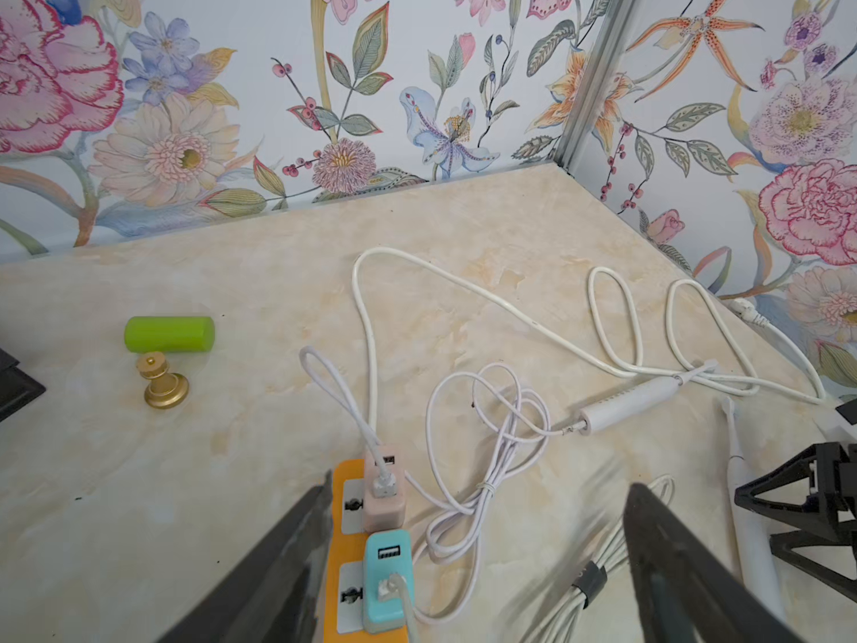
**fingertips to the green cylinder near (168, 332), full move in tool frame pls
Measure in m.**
It's 0.265 metres to the left, 0.091 metres down and 0.215 metres forward.

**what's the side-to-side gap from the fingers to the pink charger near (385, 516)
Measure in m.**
It's 0.058 metres to the left.

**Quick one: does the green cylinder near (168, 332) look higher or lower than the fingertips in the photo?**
In the photo, the green cylinder near (168, 332) appears higher than the fingertips.

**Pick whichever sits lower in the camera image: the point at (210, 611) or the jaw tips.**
The point at (210, 611) is lower in the camera image.

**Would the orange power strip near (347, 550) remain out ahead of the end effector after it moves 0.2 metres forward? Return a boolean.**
false

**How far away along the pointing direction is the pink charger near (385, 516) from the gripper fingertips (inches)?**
3.6 inches from the fingertips.

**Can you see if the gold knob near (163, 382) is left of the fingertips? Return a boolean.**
true

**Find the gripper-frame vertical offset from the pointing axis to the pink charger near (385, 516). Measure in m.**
The gripper's vertical error to the pink charger near (385, 516), expressed in its own frame, is 0.135 metres down.

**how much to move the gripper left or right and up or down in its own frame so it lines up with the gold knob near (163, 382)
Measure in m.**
In the gripper's own frame, pointing the fingers straight at the gold knob near (163, 382) calls for a shift of 0.251 metres to the left and 0.111 metres down.

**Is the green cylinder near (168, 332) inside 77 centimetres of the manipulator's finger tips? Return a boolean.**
true

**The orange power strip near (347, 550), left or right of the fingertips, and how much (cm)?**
From here, 8.7 centimetres to the left.

